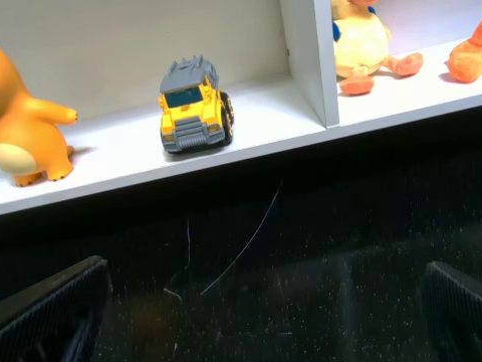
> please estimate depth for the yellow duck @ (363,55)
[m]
About 0.337 m from the camera.
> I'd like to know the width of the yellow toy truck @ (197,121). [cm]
The yellow toy truck @ (197,121): about 6.6 cm.
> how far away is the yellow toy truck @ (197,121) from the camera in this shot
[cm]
Estimated at 28.1 cm.
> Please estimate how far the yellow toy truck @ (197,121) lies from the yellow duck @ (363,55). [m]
Looks like 0.190 m.
